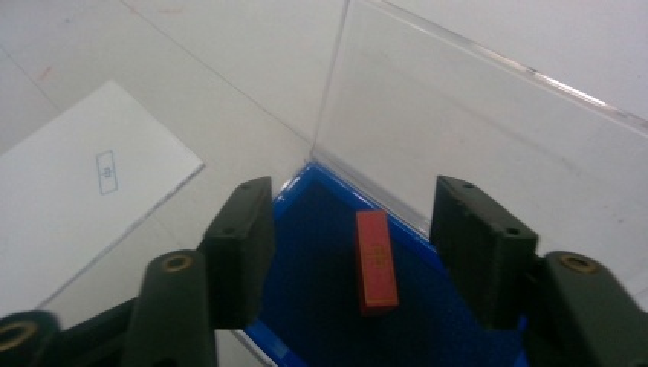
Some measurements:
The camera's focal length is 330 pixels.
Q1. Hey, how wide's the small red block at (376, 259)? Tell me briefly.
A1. roughly 0.013 metres

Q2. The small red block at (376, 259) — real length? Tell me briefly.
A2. Somewhere around 0.039 metres.

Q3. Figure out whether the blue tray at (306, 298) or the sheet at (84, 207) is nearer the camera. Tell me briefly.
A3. The blue tray is nearer the lens.

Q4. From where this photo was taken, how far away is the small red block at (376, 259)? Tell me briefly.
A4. 0.128 metres.

